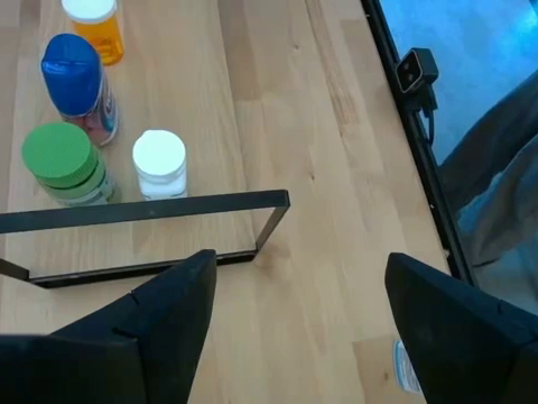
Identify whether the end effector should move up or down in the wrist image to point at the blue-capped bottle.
up
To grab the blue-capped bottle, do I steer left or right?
left
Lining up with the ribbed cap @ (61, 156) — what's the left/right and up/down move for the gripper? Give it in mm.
left by 155 and up by 2
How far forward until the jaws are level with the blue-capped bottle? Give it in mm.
198
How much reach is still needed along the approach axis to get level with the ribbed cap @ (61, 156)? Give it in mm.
149
